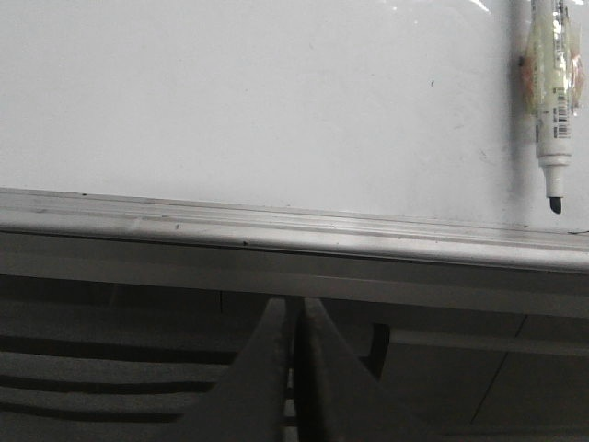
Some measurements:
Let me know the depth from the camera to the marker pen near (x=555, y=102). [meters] That's 0.206 m.
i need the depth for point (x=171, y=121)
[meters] 0.231 m or so.
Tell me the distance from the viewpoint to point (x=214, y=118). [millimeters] I'd estimate 231 mm.
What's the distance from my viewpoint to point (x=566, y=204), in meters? Around 0.229 m.
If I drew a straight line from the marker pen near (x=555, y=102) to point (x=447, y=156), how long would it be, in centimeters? About 5.1 cm.
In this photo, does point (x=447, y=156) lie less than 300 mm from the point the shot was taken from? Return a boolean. True
